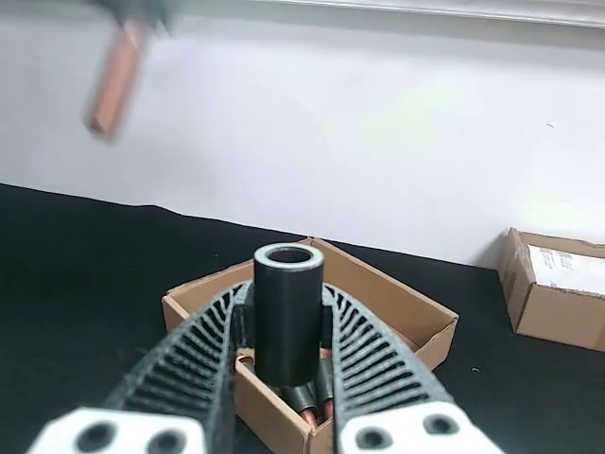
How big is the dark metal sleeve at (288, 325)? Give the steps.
Real span ≈ 4.1 cm
Endpoints: (288, 244), (288, 386)
Span in the image = 386 − 244 = 142 px
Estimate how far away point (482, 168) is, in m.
0.426
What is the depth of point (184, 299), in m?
0.343
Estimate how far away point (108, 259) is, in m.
0.478
